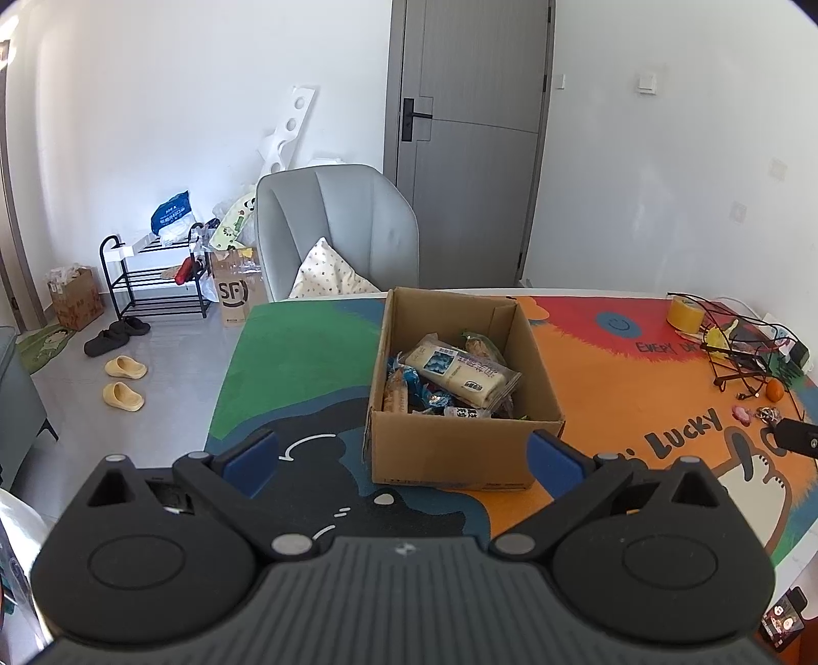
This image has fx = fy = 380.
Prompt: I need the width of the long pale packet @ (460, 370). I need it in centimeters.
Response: 4.5 centimeters

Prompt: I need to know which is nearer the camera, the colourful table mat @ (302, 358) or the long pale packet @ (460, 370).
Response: the long pale packet

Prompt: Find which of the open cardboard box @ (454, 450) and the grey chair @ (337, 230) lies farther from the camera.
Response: the grey chair

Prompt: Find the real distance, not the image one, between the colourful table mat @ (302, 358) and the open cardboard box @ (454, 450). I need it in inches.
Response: 10.6 inches

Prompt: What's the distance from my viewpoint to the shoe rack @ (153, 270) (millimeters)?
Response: 1831 millimeters

